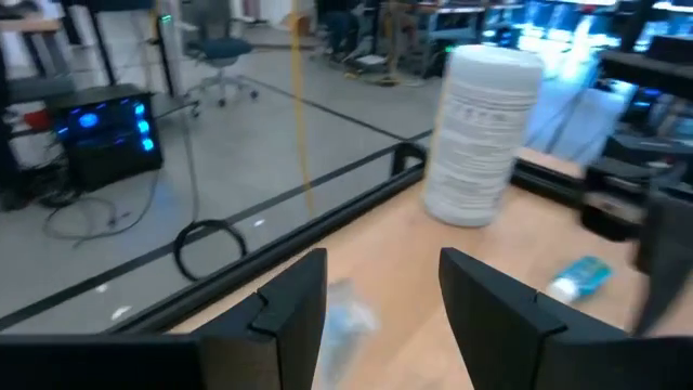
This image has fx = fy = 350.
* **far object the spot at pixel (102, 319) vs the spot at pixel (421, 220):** The spot at pixel (102, 319)
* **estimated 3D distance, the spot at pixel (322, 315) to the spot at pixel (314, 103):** 348 cm
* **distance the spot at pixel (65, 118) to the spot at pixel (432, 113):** 281 cm
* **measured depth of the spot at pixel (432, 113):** 339 cm
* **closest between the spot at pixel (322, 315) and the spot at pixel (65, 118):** The spot at pixel (322, 315)
